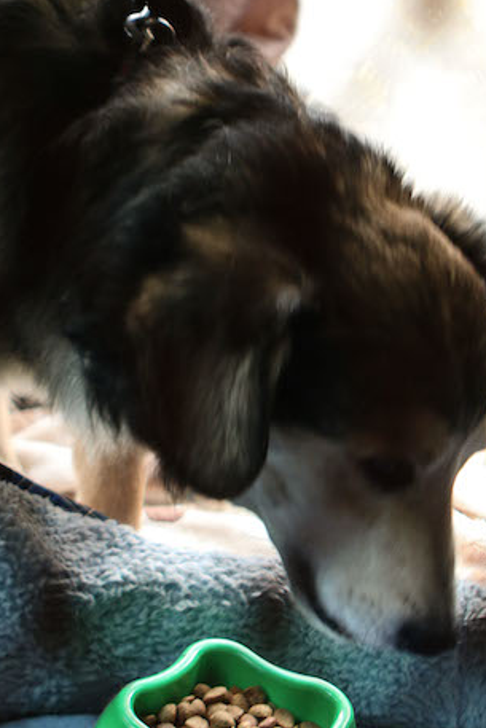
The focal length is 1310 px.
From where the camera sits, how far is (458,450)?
101cm

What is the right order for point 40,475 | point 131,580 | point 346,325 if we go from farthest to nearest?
point 40,475
point 131,580
point 346,325

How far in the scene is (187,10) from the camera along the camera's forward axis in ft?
3.70

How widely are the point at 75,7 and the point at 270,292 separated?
368 mm

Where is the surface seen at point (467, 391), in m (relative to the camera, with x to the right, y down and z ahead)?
(0.17, 0.02, 0.98)

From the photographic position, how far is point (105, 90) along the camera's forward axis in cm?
108

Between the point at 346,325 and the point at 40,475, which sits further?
the point at 40,475

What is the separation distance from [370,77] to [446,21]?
0.13 metres

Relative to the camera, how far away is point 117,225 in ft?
3.26

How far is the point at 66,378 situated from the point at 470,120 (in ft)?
3.06

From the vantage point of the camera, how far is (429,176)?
179 cm

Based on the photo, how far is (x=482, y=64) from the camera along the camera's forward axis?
5.97 ft

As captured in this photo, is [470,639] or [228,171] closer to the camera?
[228,171]

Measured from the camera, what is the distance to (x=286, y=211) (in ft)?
3.18

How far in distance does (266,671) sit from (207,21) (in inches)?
22.0

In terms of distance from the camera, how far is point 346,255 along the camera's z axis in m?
0.96

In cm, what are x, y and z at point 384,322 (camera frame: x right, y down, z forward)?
(10, -3, 95)

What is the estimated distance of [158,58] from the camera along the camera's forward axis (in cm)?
109

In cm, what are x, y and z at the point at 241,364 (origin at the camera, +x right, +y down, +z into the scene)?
(0, 0, 89)

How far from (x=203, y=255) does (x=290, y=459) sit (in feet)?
0.59

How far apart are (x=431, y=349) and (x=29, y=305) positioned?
354 mm

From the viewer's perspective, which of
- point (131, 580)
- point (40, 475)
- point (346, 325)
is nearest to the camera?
point (346, 325)
